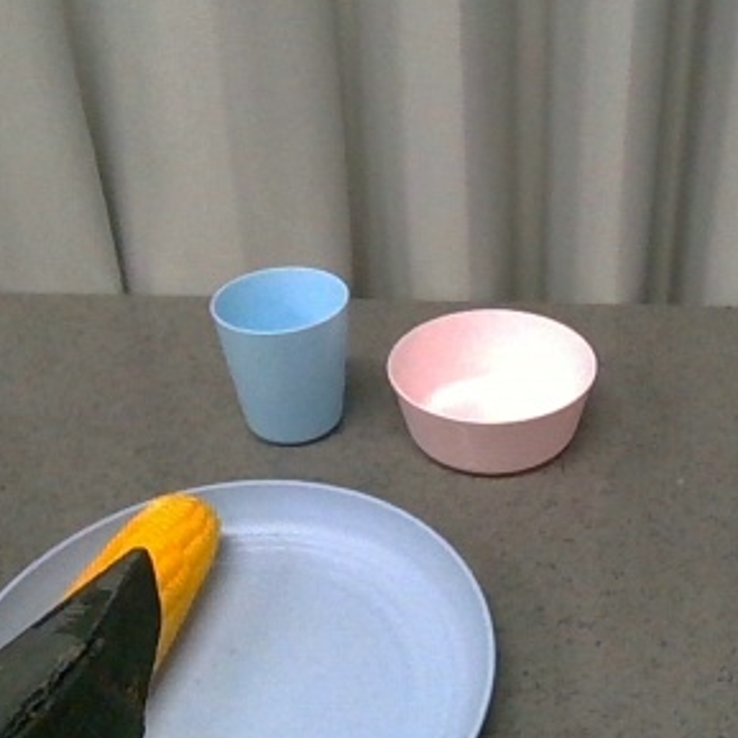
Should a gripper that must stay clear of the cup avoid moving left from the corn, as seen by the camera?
No
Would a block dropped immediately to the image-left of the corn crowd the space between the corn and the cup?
No
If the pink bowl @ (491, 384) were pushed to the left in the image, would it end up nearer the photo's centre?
Yes
